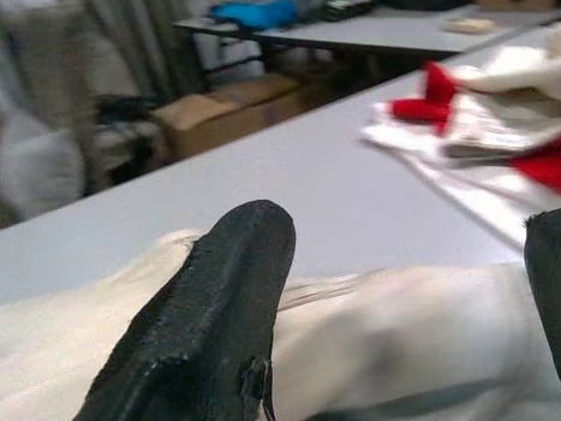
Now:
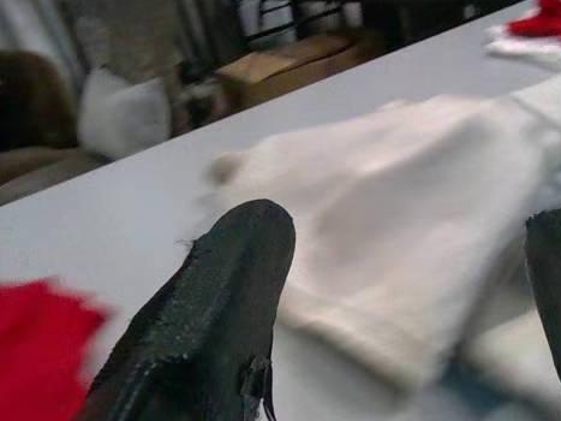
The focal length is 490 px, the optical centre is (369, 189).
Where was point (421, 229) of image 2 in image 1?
out of view
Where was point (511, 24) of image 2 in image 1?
[394, 103]
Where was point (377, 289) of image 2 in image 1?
out of view
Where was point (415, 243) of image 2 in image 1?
out of view
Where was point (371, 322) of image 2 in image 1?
out of view
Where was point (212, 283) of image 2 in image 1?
on the gripper
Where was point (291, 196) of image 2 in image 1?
out of view
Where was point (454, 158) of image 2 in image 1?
out of view
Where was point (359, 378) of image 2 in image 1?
out of view
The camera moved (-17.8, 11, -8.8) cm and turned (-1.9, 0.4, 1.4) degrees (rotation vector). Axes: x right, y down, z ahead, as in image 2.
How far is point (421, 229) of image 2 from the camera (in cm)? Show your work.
Match in image 1: out of view, so can't triangulate
Estimated depth ≈ 24.8 cm
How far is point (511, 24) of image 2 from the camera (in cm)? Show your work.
Match in image 1: (394, 103)
Lens distortion: small
With the camera's turn undone = (394, 103) rotated by (1.9, -0.4, -1.4) degrees = (388, 86)
Disparity in x = 388 - 511 = -123 px
Pixels from centre = 388 - 369 = 19 px
Depth = (focal length · move right - pixels from centre · move ahead) / disparity = (490 · (-17.8) - 19 · (-8.8)) / (-123) = (-8722 - (-167.2)) / (-123) = -8554.8 / (-123) = 69.6 cm
